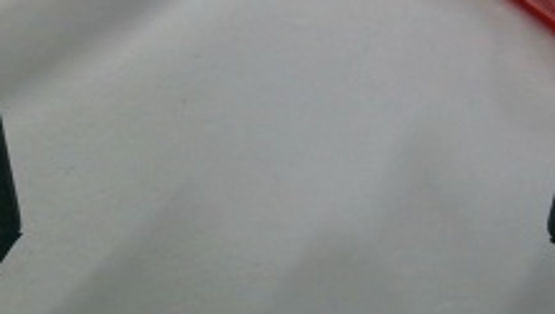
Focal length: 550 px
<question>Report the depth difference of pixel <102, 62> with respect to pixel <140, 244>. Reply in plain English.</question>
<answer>Depth-wise, pixel <102, 62> exceeds pixel <140, 244> by 0.9 inches.</answer>
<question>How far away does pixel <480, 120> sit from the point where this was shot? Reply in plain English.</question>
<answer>The camera is separated from pixel <480, 120> by 5.8 inches.</answer>
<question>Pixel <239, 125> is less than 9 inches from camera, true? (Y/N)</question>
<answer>Y</answer>
